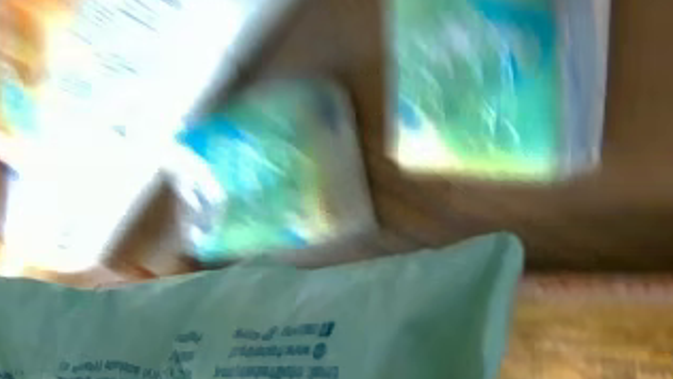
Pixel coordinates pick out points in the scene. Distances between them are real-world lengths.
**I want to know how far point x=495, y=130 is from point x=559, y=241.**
Taking depth into account, point x=495, y=130 and point x=559, y=241 are 4.6 cm apart.

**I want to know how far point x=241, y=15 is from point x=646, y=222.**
Taking depth into account, point x=241, y=15 and point x=646, y=222 are 15.1 cm apart.

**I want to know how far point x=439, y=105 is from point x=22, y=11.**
Taking depth into account, point x=439, y=105 and point x=22, y=11 are 17.9 cm apart.

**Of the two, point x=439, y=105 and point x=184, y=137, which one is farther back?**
Checking point x=439, y=105 against point x=184, y=137, the farther from the camera turns out to be point x=184, y=137.

